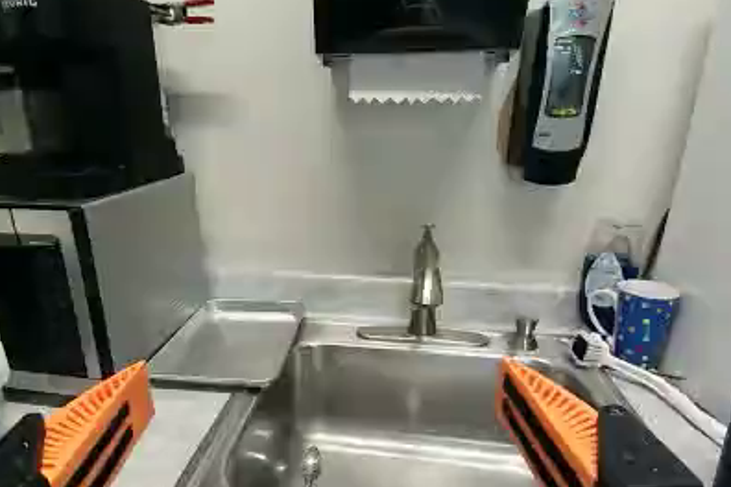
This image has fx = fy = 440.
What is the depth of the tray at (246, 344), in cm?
84.3
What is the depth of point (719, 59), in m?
0.67
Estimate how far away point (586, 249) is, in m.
0.88
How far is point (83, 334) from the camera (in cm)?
62.2
